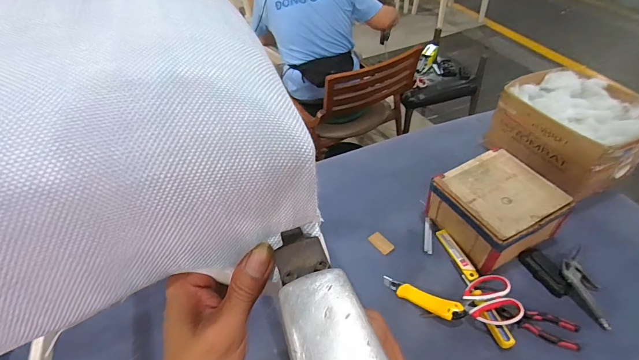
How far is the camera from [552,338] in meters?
0.668

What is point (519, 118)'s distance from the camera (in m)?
0.895

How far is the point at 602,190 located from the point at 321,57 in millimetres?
1187

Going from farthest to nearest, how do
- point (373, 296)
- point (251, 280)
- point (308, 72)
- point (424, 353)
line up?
point (308, 72), point (373, 296), point (424, 353), point (251, 280)

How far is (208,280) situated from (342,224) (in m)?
0.672

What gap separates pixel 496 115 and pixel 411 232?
436mm

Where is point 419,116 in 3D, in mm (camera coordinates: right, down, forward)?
(759, -479, 2563)

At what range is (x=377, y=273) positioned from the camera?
782mm

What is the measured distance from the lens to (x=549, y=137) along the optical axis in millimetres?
838

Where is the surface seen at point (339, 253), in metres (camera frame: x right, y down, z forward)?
(0.049, 0.182, 0.837)

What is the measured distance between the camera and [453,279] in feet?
2.473

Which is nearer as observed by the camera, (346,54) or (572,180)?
(572,180)

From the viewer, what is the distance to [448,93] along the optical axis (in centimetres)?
185.7

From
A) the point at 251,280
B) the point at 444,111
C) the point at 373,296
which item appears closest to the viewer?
the point at 251,280

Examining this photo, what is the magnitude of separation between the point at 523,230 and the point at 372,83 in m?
0.968

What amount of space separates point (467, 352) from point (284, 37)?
1413 millimetres

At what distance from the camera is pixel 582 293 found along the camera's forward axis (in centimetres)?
69.6

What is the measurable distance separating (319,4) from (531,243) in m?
1.255

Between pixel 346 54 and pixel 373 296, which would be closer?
pixel 373 296

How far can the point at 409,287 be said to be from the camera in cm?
73.3

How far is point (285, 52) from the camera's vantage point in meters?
1.589

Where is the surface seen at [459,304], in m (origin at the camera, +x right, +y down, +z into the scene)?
(0.283, 0.252, 0.686)

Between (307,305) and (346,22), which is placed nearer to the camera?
(307,305)
